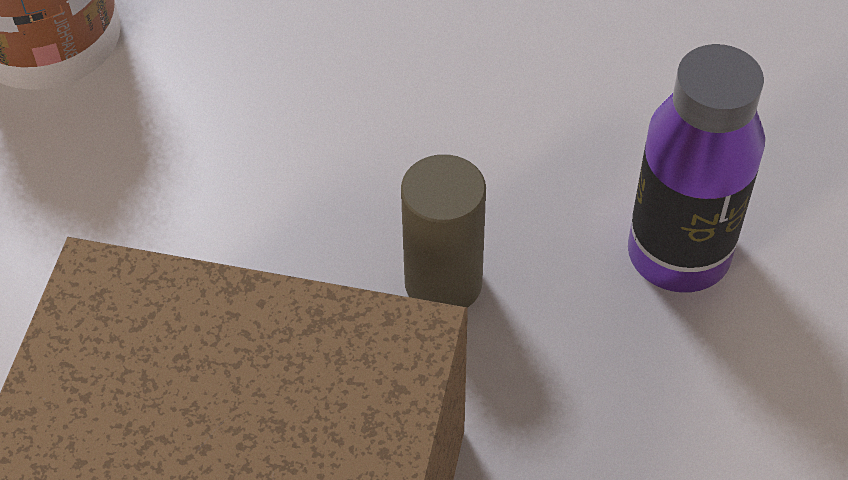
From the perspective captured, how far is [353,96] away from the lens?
0.65 m

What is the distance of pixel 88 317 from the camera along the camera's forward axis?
1.575 ft

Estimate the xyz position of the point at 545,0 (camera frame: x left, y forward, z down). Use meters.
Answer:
(-0.056, 0.680, -0.111)

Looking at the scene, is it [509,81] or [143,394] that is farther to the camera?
[509,81]

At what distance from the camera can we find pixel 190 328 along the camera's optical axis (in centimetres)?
47.7

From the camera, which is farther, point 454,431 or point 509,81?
point 509,81

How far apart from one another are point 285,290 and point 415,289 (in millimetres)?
100

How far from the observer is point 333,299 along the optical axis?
0.48m

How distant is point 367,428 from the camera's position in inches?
17.95

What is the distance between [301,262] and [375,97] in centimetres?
9.2

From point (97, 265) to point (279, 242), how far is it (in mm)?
124

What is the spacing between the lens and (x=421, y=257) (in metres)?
0.55

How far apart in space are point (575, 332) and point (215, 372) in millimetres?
168

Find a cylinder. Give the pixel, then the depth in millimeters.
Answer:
[443,230], 535 millimeters

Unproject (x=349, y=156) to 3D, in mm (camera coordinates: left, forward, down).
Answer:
(32, 630, -36)

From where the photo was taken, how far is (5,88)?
25.73 inches

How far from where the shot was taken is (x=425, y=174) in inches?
21.36
